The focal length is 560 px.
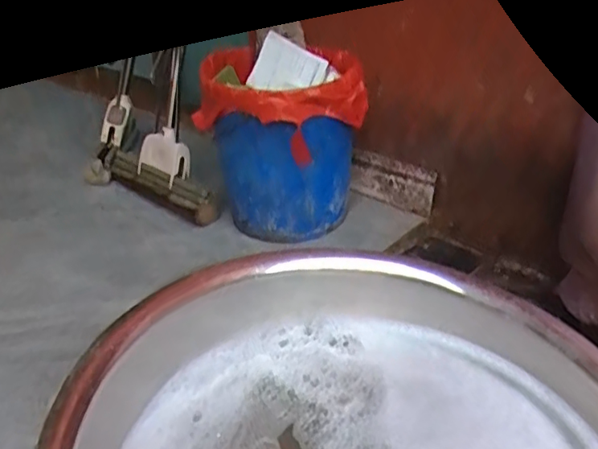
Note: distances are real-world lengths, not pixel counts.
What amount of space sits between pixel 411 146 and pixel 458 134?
129mm

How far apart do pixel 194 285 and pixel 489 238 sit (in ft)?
2.34

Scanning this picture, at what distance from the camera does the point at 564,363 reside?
2.247ft

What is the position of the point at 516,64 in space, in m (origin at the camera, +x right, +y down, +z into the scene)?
(0.376, -0.276, 0.971)

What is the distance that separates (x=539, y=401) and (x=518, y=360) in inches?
2.74

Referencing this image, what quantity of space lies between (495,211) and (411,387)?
57.7 centimetres

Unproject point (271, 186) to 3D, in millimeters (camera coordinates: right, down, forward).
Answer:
(-53, -73, 1077)

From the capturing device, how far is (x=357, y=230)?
1213 millimetres

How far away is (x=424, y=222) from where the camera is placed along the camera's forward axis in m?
1.22

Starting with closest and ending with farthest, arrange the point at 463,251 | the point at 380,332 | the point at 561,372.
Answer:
the point at 561,372
the point at 380,332
the point at 463,251

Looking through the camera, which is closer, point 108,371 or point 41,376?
point 108,371

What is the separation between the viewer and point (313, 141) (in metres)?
1.01

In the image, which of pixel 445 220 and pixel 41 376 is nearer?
pixel 41 376

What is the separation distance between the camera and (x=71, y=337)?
3.247 ft

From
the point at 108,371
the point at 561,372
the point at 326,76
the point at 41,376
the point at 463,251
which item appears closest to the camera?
the point at 108,371

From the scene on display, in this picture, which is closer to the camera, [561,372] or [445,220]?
[561,372]

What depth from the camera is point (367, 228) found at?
1.21m

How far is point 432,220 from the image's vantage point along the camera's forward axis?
1.24 metres

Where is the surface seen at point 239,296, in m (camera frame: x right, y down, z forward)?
(-0.081, 0.097, 0.759)

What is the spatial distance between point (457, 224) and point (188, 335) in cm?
70.8

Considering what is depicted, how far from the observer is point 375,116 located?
1.20m

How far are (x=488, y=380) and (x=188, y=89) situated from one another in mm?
859

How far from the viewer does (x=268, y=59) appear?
0.93 meters
